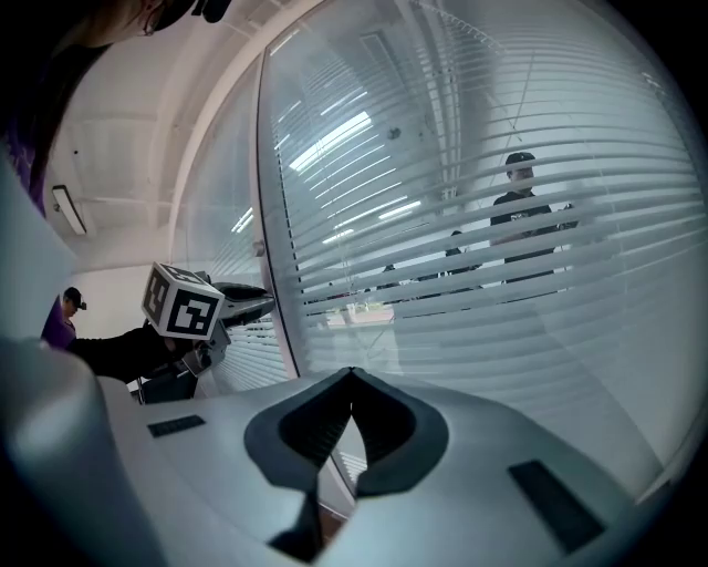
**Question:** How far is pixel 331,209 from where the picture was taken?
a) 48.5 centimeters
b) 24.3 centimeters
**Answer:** b

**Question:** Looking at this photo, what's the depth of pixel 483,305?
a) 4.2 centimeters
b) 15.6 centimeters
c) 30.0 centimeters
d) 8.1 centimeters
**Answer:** b

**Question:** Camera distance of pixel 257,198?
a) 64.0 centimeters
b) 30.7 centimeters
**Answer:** b

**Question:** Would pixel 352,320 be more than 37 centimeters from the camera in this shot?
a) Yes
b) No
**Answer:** b

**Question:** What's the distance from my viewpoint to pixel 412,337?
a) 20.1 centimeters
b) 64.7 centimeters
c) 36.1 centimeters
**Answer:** a

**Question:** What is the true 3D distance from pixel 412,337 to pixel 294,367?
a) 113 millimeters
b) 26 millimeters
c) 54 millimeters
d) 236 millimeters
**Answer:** d

